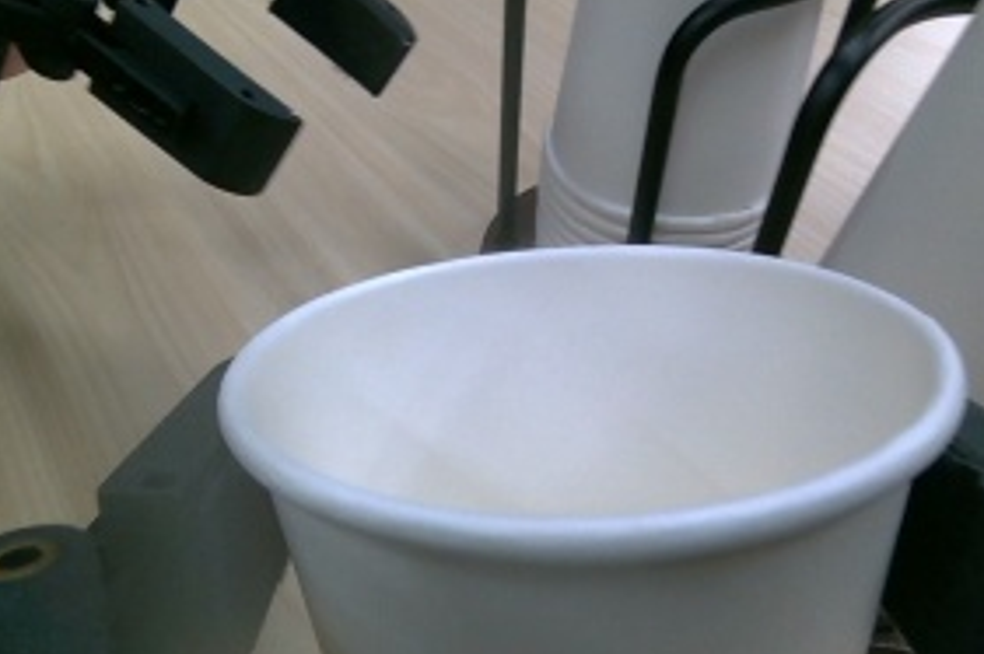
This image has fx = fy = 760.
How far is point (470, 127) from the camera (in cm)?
34.9
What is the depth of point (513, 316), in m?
0.097
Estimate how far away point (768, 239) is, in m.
0.163
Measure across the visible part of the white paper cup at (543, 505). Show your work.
True size ≈ 4.9 cm
Opposite edges: (278, 505), (901, 505)
Size in the image = 901 - 278 = 623 px
